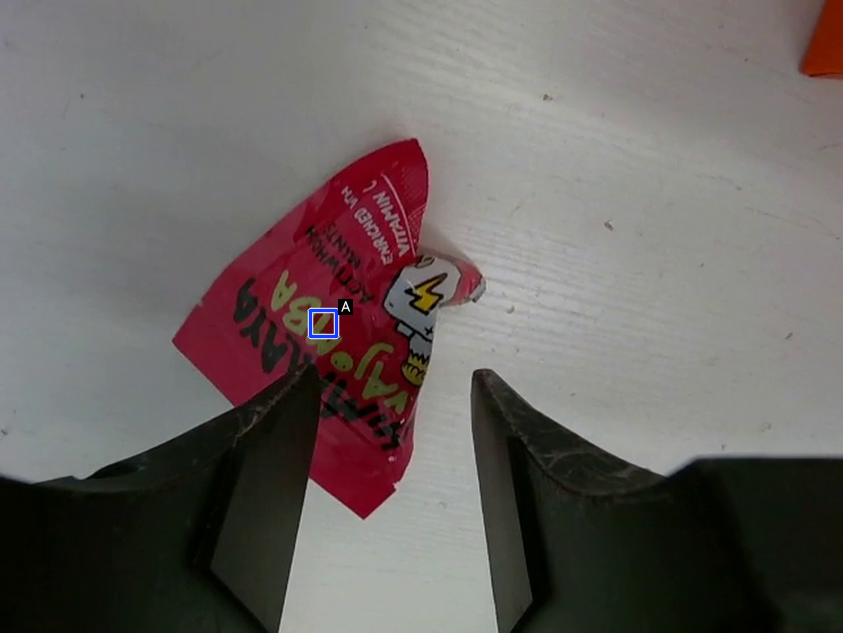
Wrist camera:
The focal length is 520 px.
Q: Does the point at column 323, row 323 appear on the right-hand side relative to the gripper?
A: No.
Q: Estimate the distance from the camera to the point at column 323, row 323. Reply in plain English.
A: Approximately 15 centimetres.
